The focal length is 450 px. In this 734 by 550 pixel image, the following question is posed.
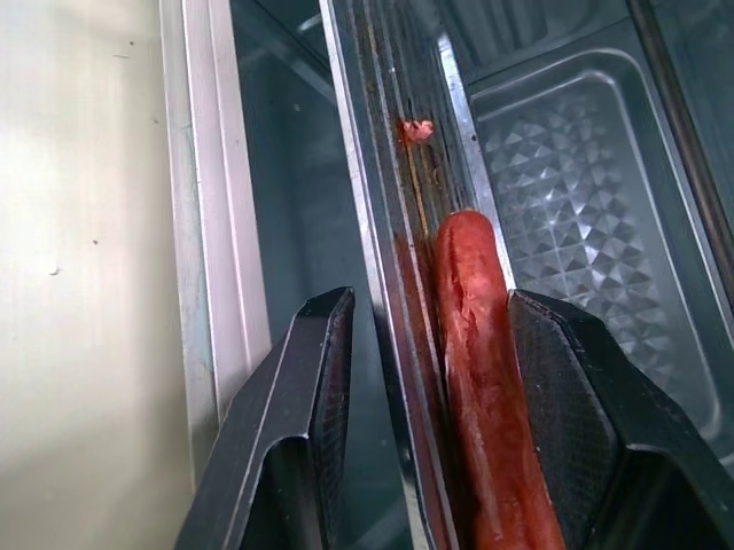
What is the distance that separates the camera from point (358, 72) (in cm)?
11.2

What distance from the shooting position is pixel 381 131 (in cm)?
11.4

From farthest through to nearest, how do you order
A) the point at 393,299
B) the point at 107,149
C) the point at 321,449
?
the point at 107,149 > the point at 393,299 > the point at 321,449

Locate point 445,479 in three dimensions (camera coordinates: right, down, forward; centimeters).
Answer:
(1.6, 4.1, 8.9)

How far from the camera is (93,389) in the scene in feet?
0.349

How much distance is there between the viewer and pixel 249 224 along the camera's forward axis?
104 millimetres

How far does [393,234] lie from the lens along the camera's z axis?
0.333 ft

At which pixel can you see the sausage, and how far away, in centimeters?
[487, 379], 9.5 centimeters

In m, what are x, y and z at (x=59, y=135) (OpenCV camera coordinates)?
(-0.082, -0.038, 0.121)

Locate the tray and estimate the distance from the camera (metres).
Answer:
(390, 219), 0.102 metres

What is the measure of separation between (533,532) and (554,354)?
3.5 centimetres

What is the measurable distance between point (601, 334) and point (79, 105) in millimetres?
144

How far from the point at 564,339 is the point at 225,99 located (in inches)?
3.77

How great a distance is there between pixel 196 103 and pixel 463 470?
3.99 inches

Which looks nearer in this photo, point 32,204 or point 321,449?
point 321,449

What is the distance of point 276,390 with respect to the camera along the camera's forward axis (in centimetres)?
6.7

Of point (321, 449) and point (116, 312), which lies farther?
point (116, 312)

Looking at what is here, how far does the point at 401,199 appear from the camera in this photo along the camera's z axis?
0.112 m

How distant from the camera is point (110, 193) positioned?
0.128 meters
